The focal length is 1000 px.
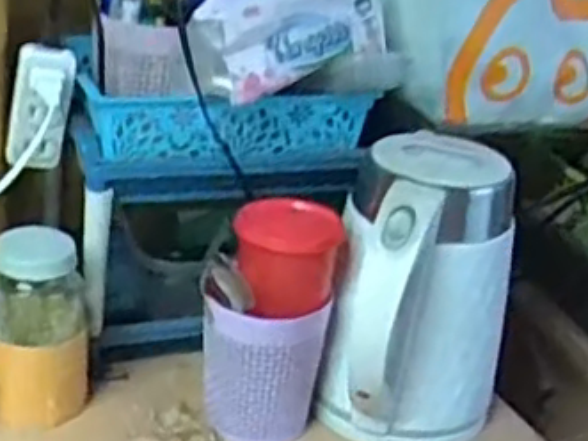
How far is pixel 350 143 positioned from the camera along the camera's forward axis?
0.846 metres

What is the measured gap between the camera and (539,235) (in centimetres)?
107.1

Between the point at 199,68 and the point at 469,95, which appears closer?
the point at 199,68

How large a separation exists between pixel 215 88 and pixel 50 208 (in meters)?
0.272

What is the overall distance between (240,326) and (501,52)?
339 millimetres

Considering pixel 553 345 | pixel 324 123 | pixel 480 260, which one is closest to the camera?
pixel 480 260

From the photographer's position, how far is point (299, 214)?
0.749 m

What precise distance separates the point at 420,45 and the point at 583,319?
35.7 centimetres

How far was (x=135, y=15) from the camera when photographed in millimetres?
797

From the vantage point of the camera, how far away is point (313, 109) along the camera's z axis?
82.7 cm

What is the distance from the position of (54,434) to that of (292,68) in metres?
0.331

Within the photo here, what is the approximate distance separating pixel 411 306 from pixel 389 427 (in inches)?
3.91

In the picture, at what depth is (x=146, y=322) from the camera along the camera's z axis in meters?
0.920

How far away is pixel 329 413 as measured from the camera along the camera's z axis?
0.796 metres

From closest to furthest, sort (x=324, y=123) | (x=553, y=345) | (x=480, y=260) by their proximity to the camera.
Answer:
(x=480, y=260) → (x=324, y=123) → (x=553, y=345)

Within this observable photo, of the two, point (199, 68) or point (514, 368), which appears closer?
point (199, 68)

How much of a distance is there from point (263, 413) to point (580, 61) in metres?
0.421

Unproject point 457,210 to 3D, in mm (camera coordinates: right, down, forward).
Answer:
(117, -6, 739)

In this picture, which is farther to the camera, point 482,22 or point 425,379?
point 482,22

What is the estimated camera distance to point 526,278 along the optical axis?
1.104 meters

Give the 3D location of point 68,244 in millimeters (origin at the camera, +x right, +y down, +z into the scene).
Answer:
(-171, 18, 751)

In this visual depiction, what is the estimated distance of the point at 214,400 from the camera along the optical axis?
2.520 feet

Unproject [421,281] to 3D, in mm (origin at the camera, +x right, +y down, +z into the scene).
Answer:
(92, 45, 738)
